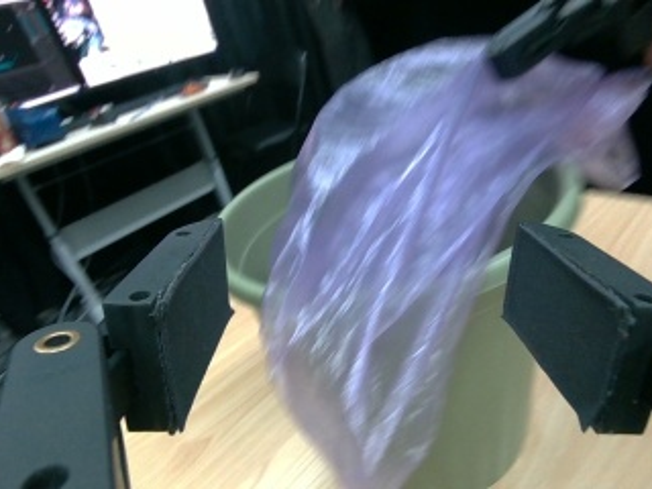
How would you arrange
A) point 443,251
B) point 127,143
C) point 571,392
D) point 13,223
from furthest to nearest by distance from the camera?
point 127,143 > point 13,223 > point 443,251 > point 571,392

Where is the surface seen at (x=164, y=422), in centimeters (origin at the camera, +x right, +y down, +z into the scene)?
(-2.8, 3.1, 7.7)

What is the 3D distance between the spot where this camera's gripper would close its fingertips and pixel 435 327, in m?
0.083

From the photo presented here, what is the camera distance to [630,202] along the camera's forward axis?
543 mm

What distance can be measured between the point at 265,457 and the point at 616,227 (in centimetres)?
45.9

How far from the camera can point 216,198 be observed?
7.736 feet

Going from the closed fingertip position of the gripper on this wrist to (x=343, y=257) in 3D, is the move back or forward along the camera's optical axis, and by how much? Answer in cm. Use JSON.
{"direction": "forward", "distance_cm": 9.2}

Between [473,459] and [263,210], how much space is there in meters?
0.219

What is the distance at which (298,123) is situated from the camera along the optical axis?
2.122 meters

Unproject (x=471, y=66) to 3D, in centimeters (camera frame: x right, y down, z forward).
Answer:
(8.6, -10.6, 25.9)

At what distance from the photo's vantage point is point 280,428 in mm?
380

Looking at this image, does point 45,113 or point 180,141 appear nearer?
point 45,113

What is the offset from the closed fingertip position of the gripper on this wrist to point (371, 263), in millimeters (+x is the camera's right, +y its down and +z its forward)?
(9, 1, 85)

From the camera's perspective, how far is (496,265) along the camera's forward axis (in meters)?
0.192

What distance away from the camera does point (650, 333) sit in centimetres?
6.8

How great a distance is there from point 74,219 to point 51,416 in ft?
7.113

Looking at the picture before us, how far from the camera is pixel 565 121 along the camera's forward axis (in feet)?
0.819

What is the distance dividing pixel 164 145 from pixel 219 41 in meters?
0.592

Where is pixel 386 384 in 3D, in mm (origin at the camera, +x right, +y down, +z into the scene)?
(25, 59, 186)

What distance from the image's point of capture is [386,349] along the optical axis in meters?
0.185

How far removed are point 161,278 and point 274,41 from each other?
263.4 cm

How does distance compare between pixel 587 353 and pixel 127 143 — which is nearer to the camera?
pixel 587 353

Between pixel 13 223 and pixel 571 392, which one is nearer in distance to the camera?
pixel 571 392

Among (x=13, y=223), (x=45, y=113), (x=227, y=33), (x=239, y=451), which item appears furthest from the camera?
(x=227, y=33)

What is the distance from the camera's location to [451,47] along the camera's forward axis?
11.00 inches

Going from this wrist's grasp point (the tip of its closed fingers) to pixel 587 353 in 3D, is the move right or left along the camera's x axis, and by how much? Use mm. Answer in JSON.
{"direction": "right", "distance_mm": 35}

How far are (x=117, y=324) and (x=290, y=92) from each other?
7.876 feet
